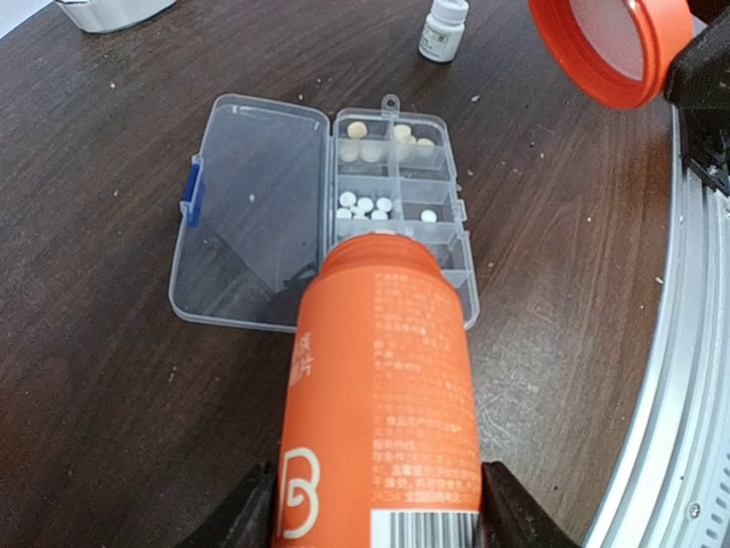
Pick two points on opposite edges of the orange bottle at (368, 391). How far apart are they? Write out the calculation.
Real size ≈ 4.7 cm
Edge pixels: (289, 391), (472, 391)
Apparent size = 472 − 289 = 183 px
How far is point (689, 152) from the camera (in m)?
0.28
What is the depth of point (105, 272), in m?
0.17
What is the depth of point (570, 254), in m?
0.21
